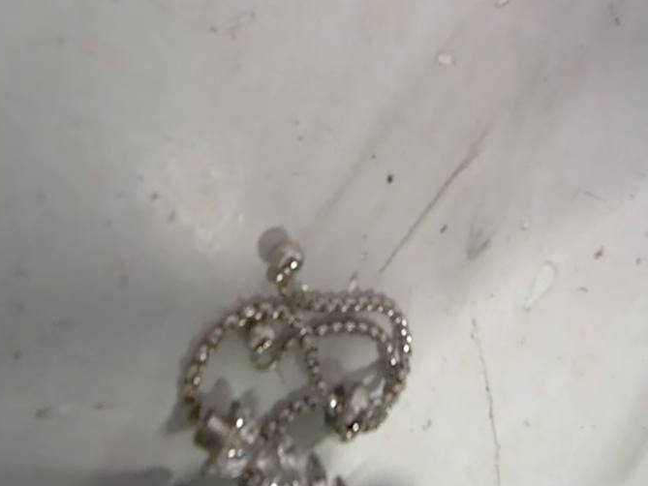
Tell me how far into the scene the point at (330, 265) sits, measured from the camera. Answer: 10.2 centimetres
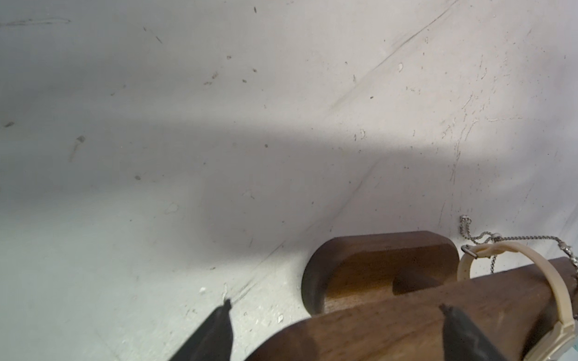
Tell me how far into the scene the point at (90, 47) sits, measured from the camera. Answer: 13.1 centimetres
